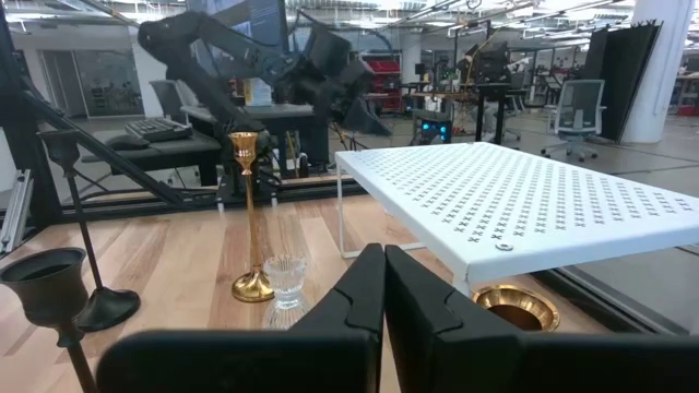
**Question:** in this photo, which way does the gold candle holder at x=251, y=289 have to slide to end up at the white perforated rack at x=513, y=213: right or left?
**Answer:** right

**Question:** Which is it for the white perforated rack at x=513, y=213 to reach the gold candle holder at x=251, y=289: farther from the camera, or closer to it?
**Answer:** farther

**Question:** Which way, up or down in the image, would the gold candle holder at x=251, y=289 have to slide to end up at the white perforated rack at x=513, y=213?
**Answer:** up

